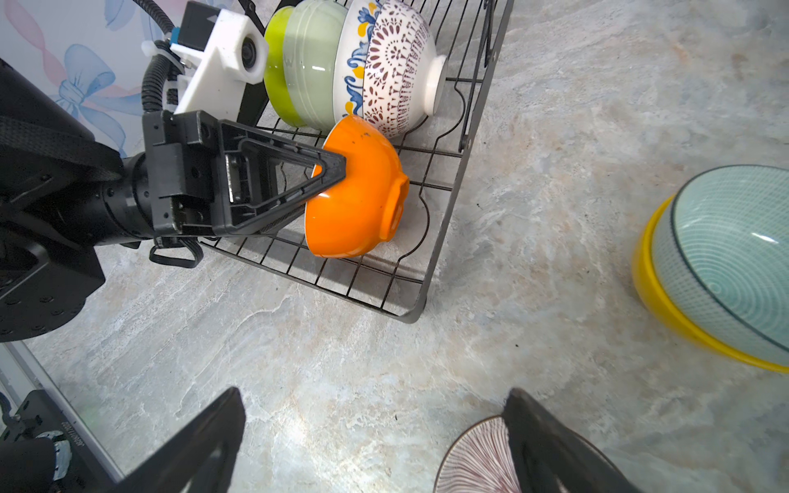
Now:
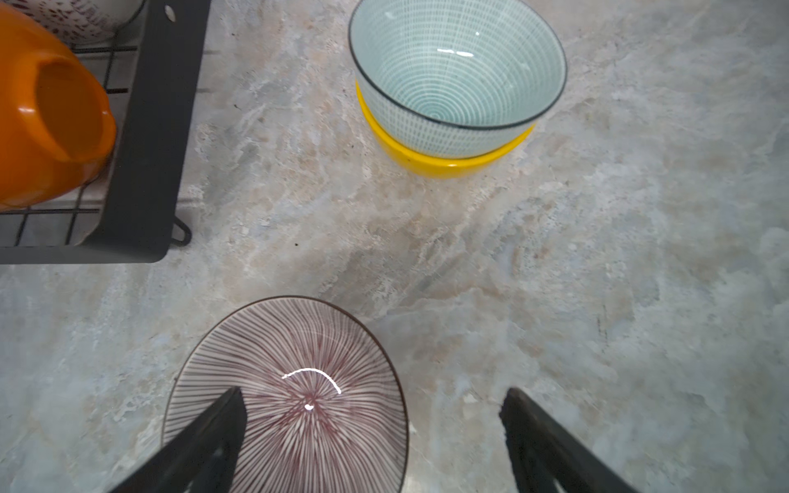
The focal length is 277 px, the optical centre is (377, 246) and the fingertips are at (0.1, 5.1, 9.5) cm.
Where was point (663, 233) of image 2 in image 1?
out of view
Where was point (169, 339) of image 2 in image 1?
[395, 382]
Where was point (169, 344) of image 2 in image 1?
[395, 386]
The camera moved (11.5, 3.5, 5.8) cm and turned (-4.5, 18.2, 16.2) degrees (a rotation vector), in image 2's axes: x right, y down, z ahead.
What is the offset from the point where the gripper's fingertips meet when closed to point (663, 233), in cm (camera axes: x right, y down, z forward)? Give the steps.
In image 1: out of view, so can't triangulate
Depth by eye: about 20.3 cm
Right of the camera: about 21.1 cm
Down from the camera: about -0.8 cm
From the fingertips = (right, down, depth) - fingertips = (21.1, -0.8, 20.3) - (0.1, 5.1, 9.5) = (21.0, -5.9, 10.8) cm
If I closed now, would that point be between the fingertips? no
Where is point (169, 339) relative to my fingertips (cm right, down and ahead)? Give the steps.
In image 1: (395, 382)
Lens distortion: small
Without the rotation = (395, 382) rotated by (4.5, -18.2, -16.2) degrees = (342, 359)
Parallax in x = 342 - 169 = 173 px
Pixels from centre = 342 - 377 = -35 px
Depth = (focal length * move right - pixels from centre * move ahead) / parallax = (277 * 11.5 - (-35) * 5.8) / 173 = (3185.5 - (-203)) / 173 = 3388.5 / 173 = 19.6 cm
Right of the camera: about -14.7 cm
Down from the camera: about 6.2 cm
From the fingertips = (right, down, depth) - fingertips = (-14.7, 6.2, 19.6) - (0.1, 5.1, 9.5) = (-14.8, 1.1, 10.1) cm
If I closed now, would that point be between the fingertips? no
